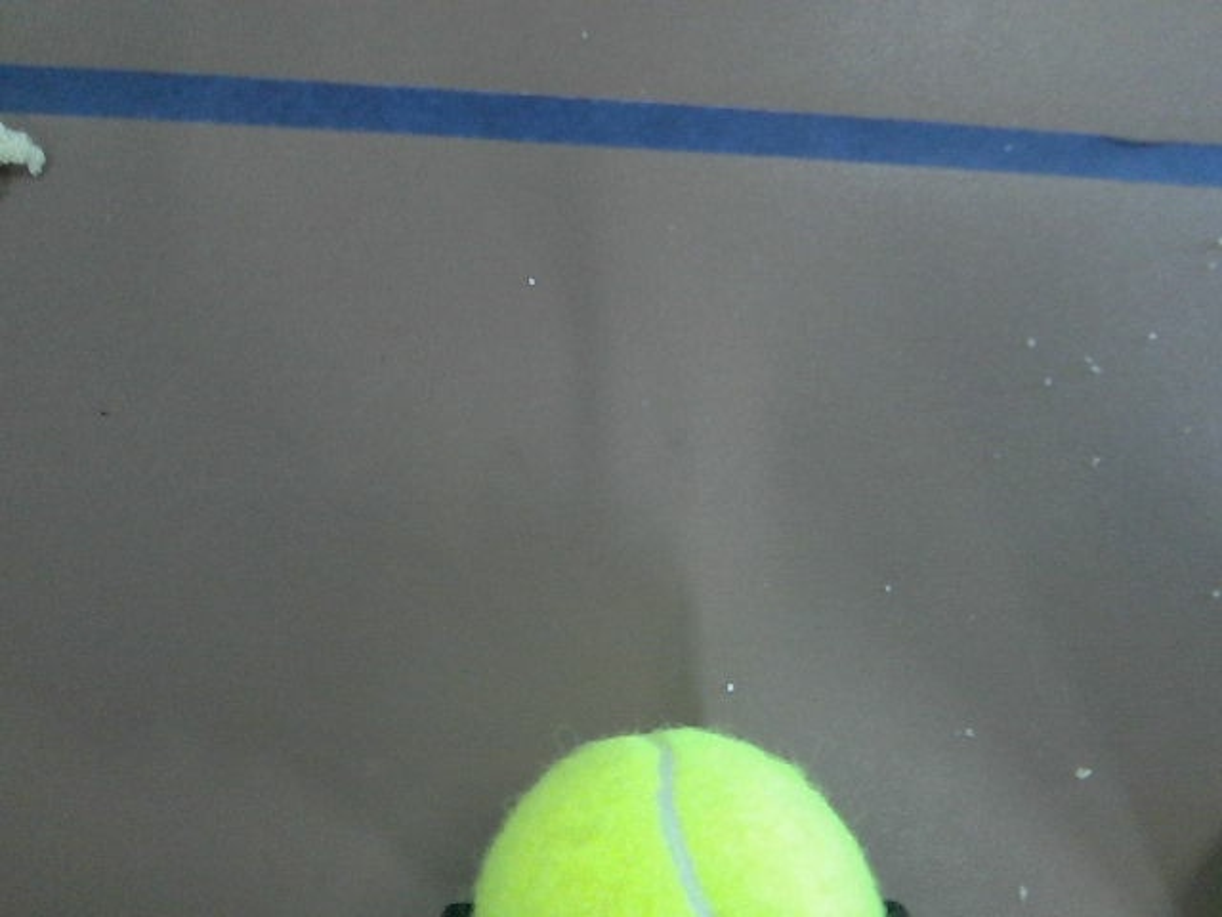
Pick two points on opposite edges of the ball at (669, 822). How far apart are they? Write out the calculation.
True size ≈ 5.9 cm
Edges: (505, 822), (842, 822)
Size in pixels = 842 - 505 = 337 px
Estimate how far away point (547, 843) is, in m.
0.147
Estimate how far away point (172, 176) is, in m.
0.208
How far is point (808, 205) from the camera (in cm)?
22.0
